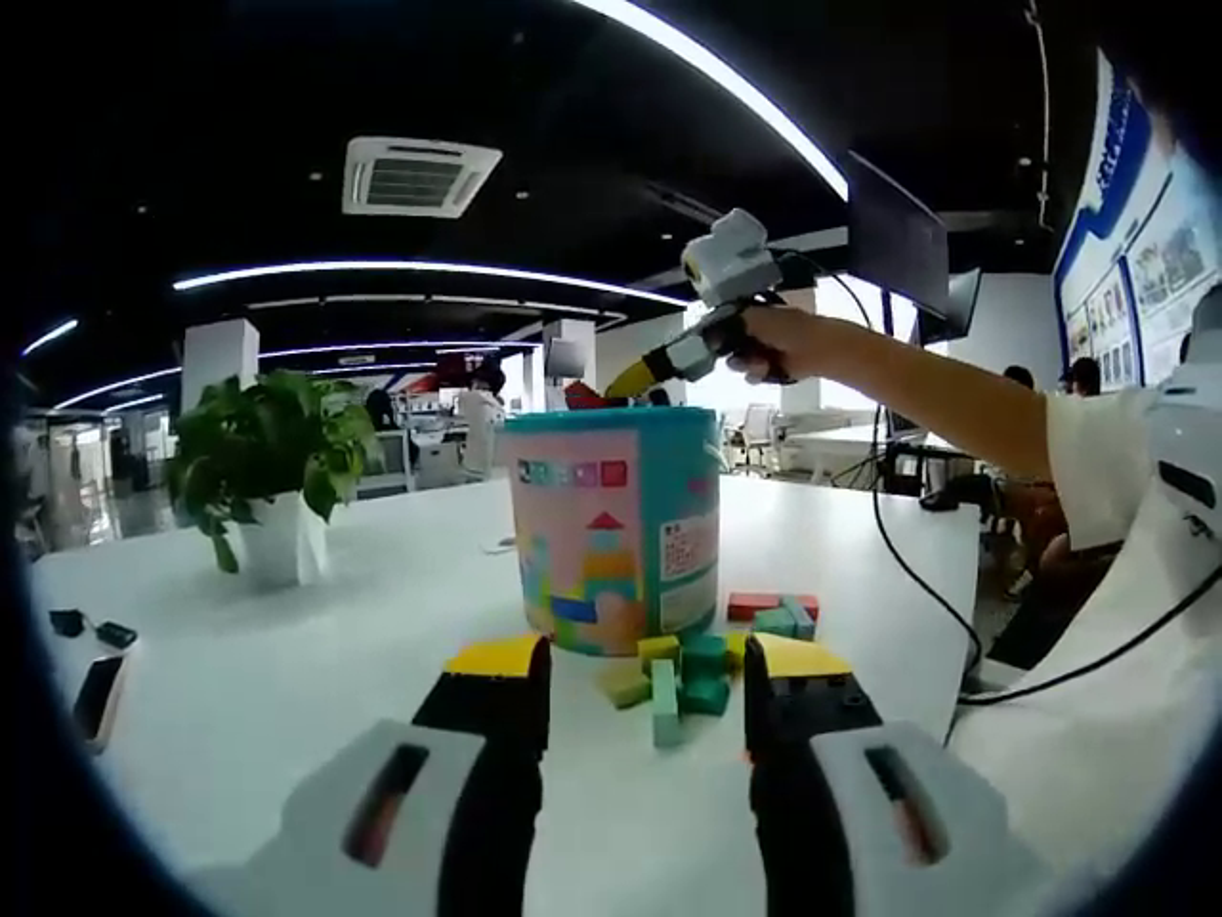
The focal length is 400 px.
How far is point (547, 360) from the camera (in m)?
3.66
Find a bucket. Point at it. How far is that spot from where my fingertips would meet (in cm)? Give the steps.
Where the fingertips would meet: pixel (628, 621), depth ~ 12.4 cm
Bucket: pixel (613, 486), depth ~ 29.2 cm
Ahead = object depth - fingertip depth = 29.2 - 12.4 = 16.8 cm
Right of the fingertips ~ -1.4 cm
Down from the fingertips ~ -3.6 cm
Total distance = sqrt(ahead**2 + right**2 + down**2) = sqrt(16.8**2 + (-1.4)**2 + (-3.6)**2) = 17.2 cm
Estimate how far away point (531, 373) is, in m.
6.05
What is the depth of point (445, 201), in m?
2.15
